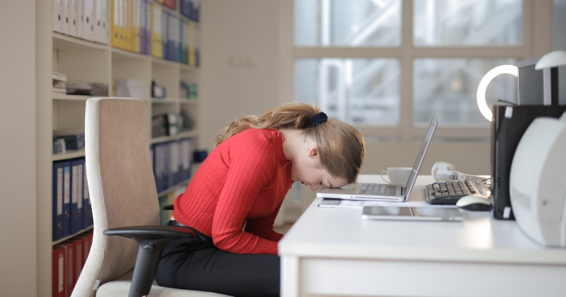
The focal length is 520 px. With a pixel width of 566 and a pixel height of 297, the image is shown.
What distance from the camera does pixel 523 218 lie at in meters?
0.96

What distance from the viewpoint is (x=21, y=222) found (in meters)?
2.06

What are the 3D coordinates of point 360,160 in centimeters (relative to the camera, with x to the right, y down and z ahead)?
(22, 3, 147)

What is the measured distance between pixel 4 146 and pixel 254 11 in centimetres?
258

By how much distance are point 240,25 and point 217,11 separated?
219 mm

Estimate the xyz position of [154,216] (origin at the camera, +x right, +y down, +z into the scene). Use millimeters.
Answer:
(-372, 198, 1519)

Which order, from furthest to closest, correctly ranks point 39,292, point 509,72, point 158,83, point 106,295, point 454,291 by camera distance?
point 158,83 > point 39,292 > point 509,72 > point 106,295 > point 454,291

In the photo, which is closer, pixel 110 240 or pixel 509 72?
pixel 110 240

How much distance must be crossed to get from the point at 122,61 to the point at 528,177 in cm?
280

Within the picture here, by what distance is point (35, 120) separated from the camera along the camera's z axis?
2090 millimetres

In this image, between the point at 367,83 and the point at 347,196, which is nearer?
the point at 347,196

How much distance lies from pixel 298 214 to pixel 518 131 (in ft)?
11.2

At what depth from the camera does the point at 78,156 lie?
96.0 inches

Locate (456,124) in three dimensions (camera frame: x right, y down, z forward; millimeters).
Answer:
(1414, -193, 4273)

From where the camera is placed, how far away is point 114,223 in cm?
130

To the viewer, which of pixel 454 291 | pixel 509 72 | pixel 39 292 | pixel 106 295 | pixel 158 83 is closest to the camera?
pixel 454 291

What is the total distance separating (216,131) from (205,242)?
298cm

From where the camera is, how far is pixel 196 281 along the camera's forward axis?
1.27 metres

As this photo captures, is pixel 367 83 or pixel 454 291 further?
pixel 367 83

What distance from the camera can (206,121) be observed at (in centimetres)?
431

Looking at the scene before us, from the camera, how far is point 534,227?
90 centimetres

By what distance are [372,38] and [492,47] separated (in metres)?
0.94

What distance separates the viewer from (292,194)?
443cm
